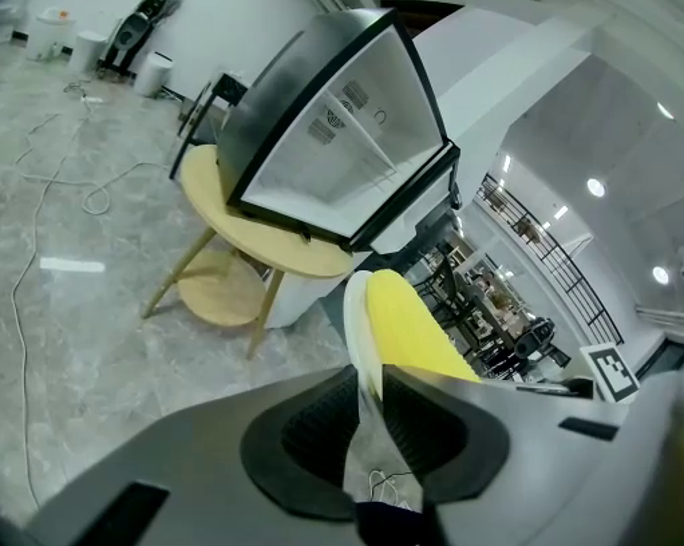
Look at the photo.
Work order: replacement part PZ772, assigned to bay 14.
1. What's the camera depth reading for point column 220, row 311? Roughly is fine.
27 in
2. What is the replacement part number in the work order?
The replacement part number is PZ772.
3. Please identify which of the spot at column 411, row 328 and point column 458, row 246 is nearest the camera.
the spot at column 411, row 328
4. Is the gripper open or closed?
The gripper is mostly closed, with its jaws holding a yellow and white object.
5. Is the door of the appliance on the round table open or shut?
Open
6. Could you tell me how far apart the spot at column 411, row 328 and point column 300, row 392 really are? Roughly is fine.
3 in
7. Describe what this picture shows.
A gripper holds a yellow and white object in a large indoor space, facing a small appliance with an open door and a white interior that sits on a round two-tier wooden table.
